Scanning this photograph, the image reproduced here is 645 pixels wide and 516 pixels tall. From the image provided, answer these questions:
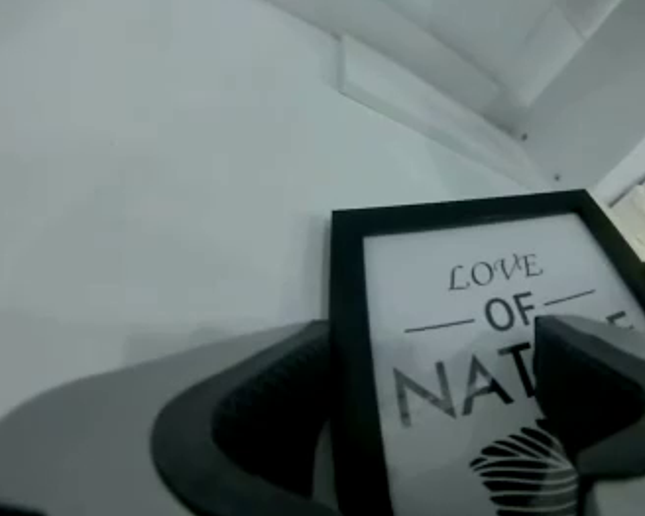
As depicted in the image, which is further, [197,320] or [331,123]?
[331,123]

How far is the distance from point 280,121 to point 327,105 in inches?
2.48

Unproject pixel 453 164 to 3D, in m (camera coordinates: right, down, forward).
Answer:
(0.137, -0.099, 0.287)

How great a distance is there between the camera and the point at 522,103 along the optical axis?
0.43m

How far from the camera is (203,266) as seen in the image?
0.13 m

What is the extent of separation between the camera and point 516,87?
0.42 m

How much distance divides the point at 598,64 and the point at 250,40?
1.853 ft

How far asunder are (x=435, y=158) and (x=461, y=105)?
0.788 ft

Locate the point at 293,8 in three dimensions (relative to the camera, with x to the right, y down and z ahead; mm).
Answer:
(-68, -332, 339)

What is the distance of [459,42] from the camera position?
367 mm

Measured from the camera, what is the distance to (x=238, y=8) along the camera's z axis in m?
0.28

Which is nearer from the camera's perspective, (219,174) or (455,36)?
(219,174)

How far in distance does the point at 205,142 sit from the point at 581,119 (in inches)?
21.65

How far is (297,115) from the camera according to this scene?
215 millimetres

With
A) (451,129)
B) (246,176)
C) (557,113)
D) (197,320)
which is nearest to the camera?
(197,320)

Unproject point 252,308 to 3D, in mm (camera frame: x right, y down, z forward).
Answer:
(-28, 20, 127)

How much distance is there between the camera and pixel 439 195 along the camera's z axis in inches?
9.29

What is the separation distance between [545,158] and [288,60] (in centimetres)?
46.4

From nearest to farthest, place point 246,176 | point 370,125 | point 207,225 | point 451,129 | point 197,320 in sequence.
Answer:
point 197,320 < point 207,225 < point 246,176 < point 370,125 < point 451,129

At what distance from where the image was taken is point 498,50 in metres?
0.37

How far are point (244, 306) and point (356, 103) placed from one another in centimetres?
22.6

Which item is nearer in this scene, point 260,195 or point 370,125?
point 260,195

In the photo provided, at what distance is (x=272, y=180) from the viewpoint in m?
0.17
